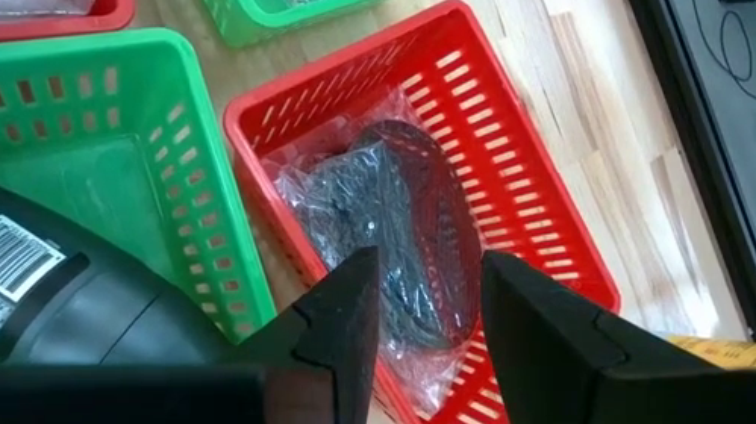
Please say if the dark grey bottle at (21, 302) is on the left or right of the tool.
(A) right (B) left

B

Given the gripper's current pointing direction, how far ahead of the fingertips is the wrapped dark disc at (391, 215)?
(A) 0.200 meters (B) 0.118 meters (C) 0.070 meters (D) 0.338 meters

C

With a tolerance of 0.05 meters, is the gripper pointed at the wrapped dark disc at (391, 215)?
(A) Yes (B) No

A

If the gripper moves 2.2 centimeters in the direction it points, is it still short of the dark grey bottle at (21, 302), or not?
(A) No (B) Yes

A

